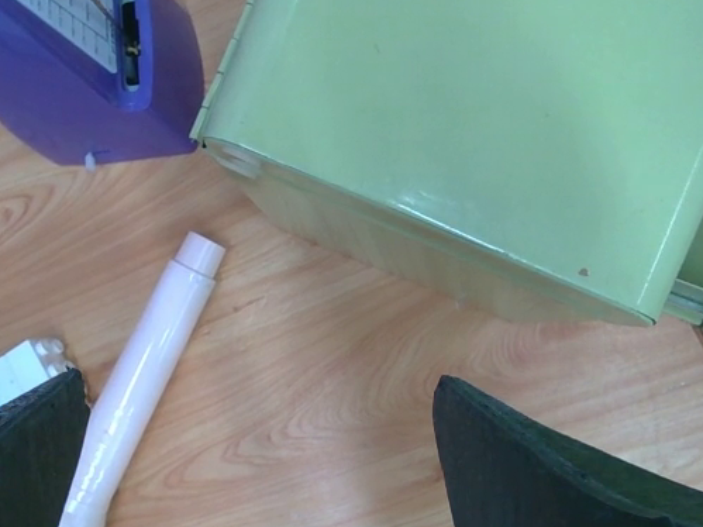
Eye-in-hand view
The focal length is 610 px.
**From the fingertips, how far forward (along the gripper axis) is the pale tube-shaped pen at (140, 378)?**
11.8 cm

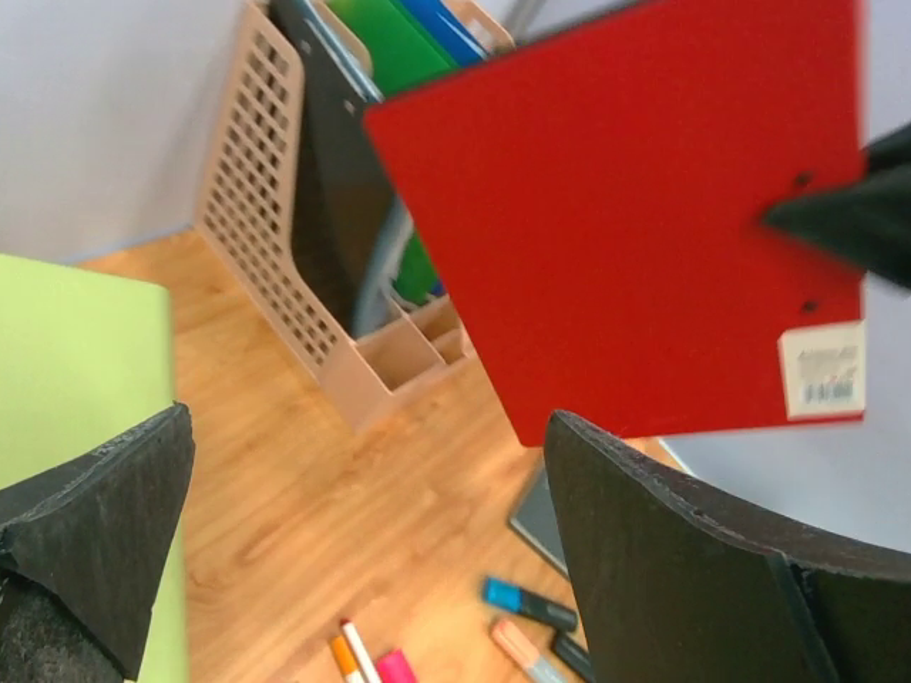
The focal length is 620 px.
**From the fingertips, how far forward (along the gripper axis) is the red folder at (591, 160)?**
20.4 cm

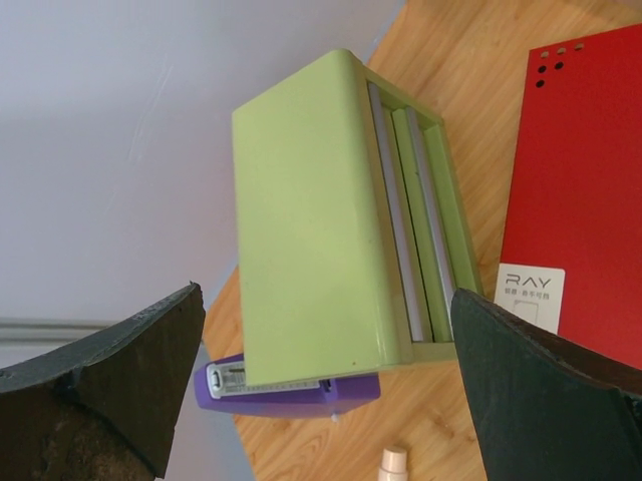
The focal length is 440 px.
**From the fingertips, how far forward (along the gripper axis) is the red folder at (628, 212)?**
15.5 cm

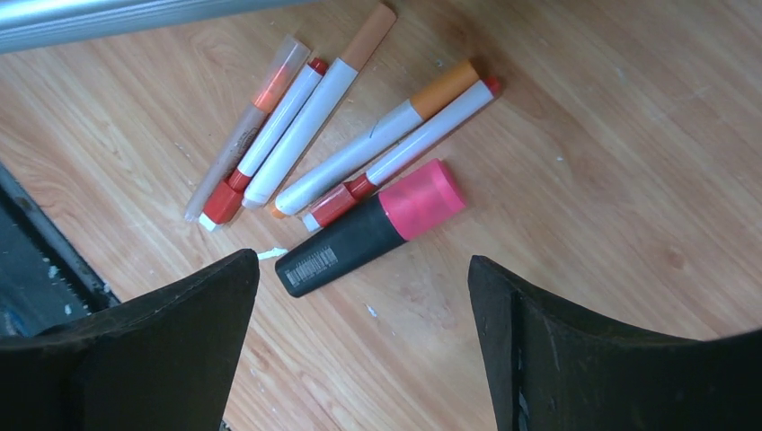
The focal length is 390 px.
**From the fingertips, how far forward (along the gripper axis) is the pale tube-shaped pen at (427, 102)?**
6.7 cm

